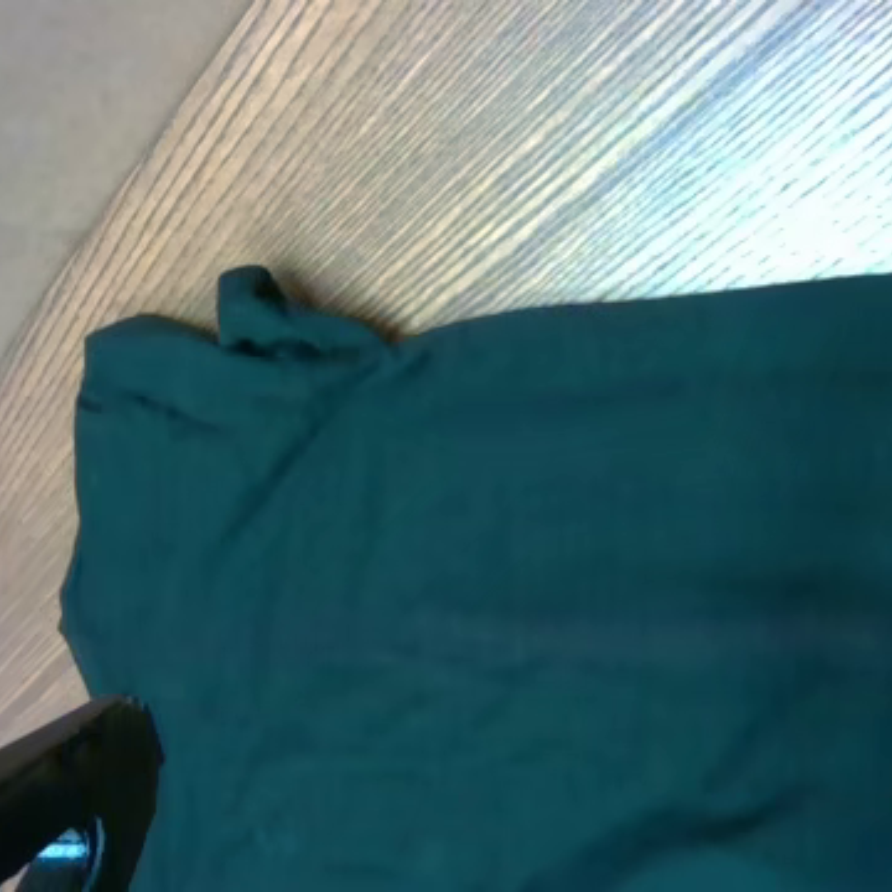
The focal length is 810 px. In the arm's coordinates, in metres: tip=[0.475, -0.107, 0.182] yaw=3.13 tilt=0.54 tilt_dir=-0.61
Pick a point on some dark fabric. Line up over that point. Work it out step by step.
Dark fabric: at (541, 573)
Going straight down, the gripper lands at: (791, 483)
Offset right in the image ≈ -0.091 m
Offset up in the image ≈ -0.044 m
Image right, in the arm's axes = (cos(yaw), sin(yaw)) = (cos(3.13), sin(3.13)) = (-1.000, 0.012)
Image up, in the arm's axes = (-sin(yaw), cos(yaw)) = (-0.012, -1.000)
Move = offset right × image right + offset up × image up = -0.091 × (-1.000, 0.012) + (-0.044) × (-0.012, -1.000) = (0.092, 0.043) m
Goal = tip + move = (0.475, -0.107) + (0.092, 0.043) = (0.567, -0.064) m
Distance to move = √(0.092² + 0.043²) = 0.102 m
Lined up to begin with (within 0.02 m)? 0.102 ≥ 0.02, so no
